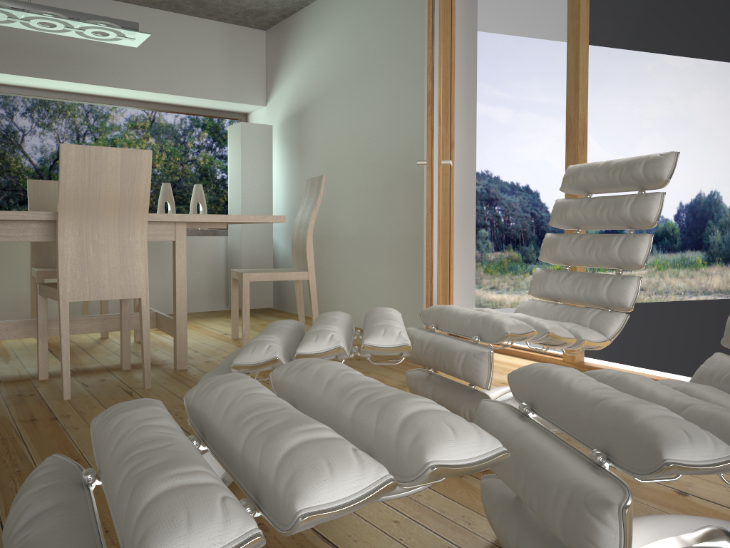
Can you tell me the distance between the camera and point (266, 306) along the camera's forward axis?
5202 mm

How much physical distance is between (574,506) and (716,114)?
2183mm

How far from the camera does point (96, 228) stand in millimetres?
2616

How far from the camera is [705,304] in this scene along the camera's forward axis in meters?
2.60

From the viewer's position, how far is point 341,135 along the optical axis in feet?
15.1

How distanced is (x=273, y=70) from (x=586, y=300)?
3.90 metres

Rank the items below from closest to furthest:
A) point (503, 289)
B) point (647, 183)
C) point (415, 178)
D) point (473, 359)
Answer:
point (473, 359), point (647, 183), point (415, 178), point (503, 289)

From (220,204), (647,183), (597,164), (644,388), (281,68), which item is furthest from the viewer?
(220,204)

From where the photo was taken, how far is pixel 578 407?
3.66ft

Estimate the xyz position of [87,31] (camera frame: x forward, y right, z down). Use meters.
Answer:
(3.34, -1.47, -1.18)

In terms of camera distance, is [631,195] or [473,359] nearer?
[473,359]

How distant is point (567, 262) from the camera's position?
260 cm

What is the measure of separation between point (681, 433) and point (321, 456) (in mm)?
540

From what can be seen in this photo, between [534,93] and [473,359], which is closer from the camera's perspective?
[473,359]

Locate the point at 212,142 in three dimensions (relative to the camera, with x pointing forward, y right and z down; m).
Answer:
(5.78, -1.39, -1.03)

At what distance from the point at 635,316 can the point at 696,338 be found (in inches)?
11.2

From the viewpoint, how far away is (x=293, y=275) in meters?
3.74

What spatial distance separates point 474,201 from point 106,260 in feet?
7.62

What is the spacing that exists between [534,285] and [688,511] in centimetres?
124

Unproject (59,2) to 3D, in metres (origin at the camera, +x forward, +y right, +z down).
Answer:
(4.65, -2.25, -1.86)

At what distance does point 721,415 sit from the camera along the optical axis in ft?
3.40

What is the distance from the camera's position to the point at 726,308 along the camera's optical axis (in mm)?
2537

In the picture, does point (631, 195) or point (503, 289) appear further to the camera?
point (503, 289)
